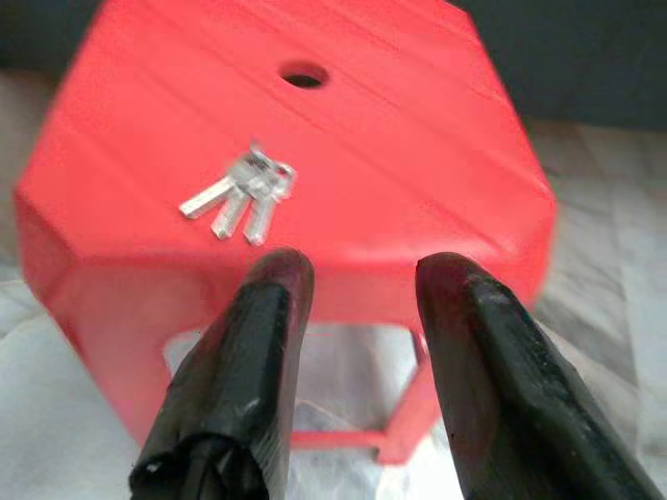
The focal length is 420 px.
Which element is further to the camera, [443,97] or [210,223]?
[443,97]

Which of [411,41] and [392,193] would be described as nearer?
[392,193]

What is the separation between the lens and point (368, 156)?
203mm

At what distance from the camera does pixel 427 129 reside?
0.722 feet

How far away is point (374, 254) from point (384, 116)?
88mm

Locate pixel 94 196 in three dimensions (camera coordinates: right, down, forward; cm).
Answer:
(-10.0, -2.0, 17.4)

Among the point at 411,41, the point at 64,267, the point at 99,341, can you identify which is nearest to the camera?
the point at 64,267

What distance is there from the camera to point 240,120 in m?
0.207

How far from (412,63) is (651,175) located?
0.864 m

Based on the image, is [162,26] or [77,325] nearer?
[77,325]

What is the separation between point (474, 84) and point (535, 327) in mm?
221

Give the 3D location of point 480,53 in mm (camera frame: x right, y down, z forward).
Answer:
(96, -125, 270)

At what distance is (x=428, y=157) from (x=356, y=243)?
0.066m

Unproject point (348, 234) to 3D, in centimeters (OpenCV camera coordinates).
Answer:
(0.6, -0.4, 17.7)

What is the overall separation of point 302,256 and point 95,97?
172mm

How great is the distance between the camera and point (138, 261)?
16.4 cm

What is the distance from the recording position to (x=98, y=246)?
0.535 ft

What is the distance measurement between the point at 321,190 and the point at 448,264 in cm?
10.6

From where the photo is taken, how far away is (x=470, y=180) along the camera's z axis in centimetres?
20.4

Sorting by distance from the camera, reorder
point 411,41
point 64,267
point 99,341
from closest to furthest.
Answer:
1. point 64,267
2. point 99,341
3. point 411,41

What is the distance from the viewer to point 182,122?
203mm

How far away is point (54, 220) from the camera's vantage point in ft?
0.548

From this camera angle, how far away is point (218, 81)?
0.223m
